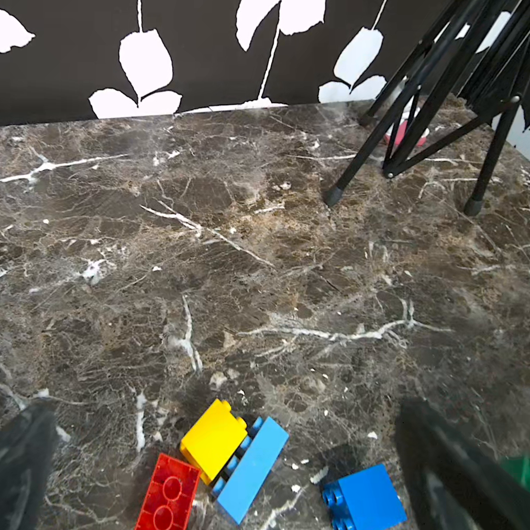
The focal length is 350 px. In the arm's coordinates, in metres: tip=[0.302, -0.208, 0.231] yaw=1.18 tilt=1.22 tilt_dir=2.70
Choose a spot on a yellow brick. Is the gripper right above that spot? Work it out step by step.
Yellow brick: pixel (209, 444)
Going straight down, the gripper lands at: (180, 508)
Error right in the image: about 0.017 m
Error up in the image: about 0.033 m
Image right, in the arm's axes = (cos(yaw), sin(yaw)) = (cos(1.18), sin(1.18)) = (0.381, 0.925)
Image up, in the arm's axes = (-sin(yaw), cos(yaw)) = (-0.925, 0.381)
Move = error right * image right + error up * image up = 0.017 * (0.381, 0.925) + 0.033 * (-0.925, 0.381) = (-0.024, 0.028) m
Goal = tip + move = (0.302, -0.208) + (-0.024, 0.028) = (0.278, -0.180) m
Distance to move = sqrt((-0.024)^2 + 0.028^2) = 0.037 m
Lined up (within 0.02 m)? 0.037 >= 0.02, so no
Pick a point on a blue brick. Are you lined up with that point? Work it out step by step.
Blue brick: pixel (362, 499)
Going straight down, the gripper lands at: (180, 508)
Error right in the image: about 0.125 m
Error up in the image: about 0.005 m
Image right, in the arm's axes = (cos(yaw), sin(yaw)) = (cos(1.18), sin(1.18)) = (0.381, 0.925)
Image up, in the arm's axes = (-sin(yaw), cos(yaw)) = (-0.925, 0.381)
Move = error right * image right + error up * image up = 0.125 * (0.381, 0.925) + 0.005 * (-0.925, 0.381) = (0.043, 0.118) m
Goal = tip + move = (0.302, -0.208) + (0.043, 0.118) = (0.345, -0.090) m
Distance to move = sqrt(0.043^2 + 0.118^2) = 0.126 m
Lined up (within 0.02 m)? 0.126 >= 0.02, so no
